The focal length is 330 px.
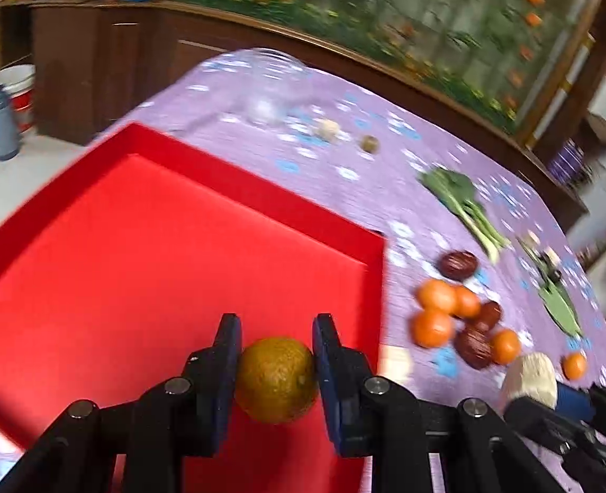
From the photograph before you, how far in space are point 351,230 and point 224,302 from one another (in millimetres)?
116

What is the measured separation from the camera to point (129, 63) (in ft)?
3.645

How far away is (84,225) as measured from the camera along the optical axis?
7.29 inches

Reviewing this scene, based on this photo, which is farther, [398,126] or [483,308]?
[398,126]

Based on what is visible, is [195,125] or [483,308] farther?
[195,125]

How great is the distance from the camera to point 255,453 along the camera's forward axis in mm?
143

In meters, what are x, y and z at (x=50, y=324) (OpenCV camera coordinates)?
(-0.138, 0.045, 0.135)

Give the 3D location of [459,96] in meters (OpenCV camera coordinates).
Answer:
(0.719, -0.666, 1.238)

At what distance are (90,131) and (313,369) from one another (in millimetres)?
1603

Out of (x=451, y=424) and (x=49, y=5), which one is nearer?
(x=451, y=424)

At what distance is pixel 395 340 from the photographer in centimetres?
23.3

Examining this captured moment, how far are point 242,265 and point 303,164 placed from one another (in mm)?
174

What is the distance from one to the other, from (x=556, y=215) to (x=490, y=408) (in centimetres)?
185.7

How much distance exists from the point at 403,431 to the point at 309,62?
1.332 m

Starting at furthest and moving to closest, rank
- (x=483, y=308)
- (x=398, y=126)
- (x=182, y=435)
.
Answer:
(x=398, y=126)
(x=483, y=308)
(x=182, y=435)

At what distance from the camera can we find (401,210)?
36.5cm

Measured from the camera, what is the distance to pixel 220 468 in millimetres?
131

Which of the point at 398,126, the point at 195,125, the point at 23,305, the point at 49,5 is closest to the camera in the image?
the point at 23,305

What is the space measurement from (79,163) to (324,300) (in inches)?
7.94

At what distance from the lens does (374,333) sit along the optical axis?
19.8 cm

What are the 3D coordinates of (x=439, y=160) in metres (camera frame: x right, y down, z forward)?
(0.247, -0.152, 0.535)

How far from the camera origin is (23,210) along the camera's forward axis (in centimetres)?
13.9

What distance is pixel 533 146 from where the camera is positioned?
1417mm
